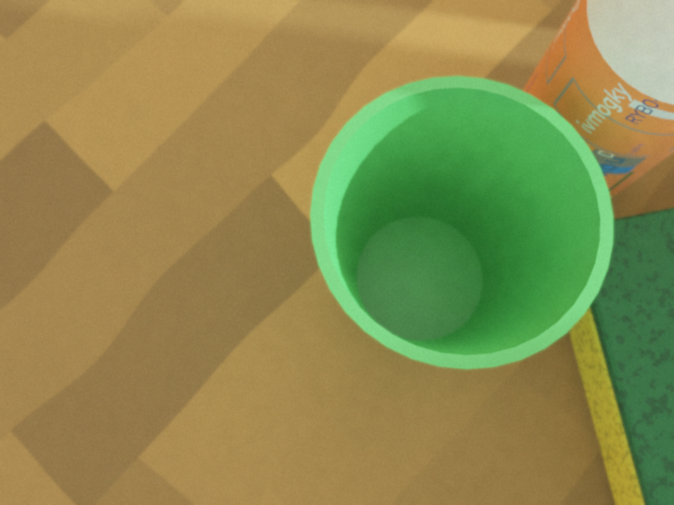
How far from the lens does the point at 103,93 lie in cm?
25.5

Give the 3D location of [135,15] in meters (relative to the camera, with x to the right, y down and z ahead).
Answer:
(-0.075, -0.088, 0.262)

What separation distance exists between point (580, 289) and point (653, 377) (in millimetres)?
65

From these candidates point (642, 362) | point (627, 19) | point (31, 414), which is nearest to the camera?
point (627, 19)

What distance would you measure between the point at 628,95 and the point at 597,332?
0.078 metres

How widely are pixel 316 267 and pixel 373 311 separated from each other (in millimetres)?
25

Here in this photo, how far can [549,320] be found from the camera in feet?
0.529

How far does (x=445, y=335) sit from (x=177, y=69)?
0.444 feet

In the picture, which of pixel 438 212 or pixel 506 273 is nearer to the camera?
pixel 506 273

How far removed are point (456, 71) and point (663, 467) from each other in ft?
0.487

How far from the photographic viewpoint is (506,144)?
0.603 ft

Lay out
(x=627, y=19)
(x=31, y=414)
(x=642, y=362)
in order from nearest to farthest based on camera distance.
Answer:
1. (x=627, y=19)
2. (x=642, y=362)
3. (x=31, y=414)

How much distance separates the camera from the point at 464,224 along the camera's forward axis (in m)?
0.234

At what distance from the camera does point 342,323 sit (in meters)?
0.238

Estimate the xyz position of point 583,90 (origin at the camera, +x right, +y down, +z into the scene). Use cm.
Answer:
(6.2, -4.1, 17.6)

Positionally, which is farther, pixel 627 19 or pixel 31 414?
pixel 31 414

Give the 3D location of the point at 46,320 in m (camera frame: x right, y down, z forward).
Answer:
(-0.098, 0.023, 0.237)

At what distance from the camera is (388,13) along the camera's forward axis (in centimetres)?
26.3

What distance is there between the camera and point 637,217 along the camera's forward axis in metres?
0.215

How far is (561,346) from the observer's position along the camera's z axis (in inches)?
9.32

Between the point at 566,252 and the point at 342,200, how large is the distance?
58 mm

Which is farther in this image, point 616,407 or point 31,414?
point 31,414

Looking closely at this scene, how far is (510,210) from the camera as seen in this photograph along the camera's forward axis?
204mm
